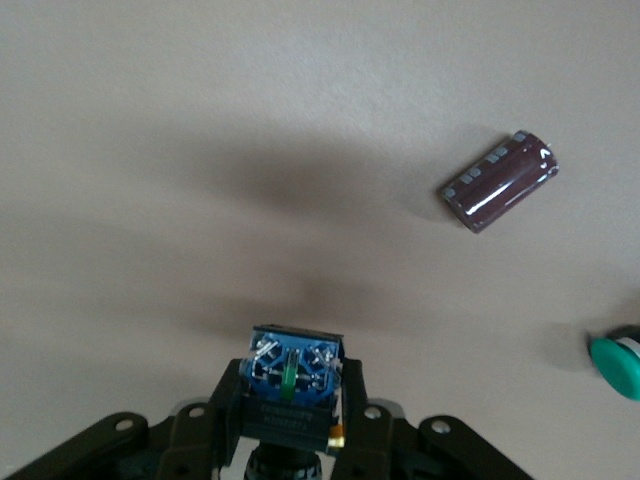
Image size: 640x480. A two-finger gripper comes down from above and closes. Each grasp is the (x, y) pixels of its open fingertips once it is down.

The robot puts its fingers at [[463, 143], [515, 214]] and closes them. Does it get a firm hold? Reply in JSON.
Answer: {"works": true}

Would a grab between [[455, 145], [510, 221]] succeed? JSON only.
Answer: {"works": true}

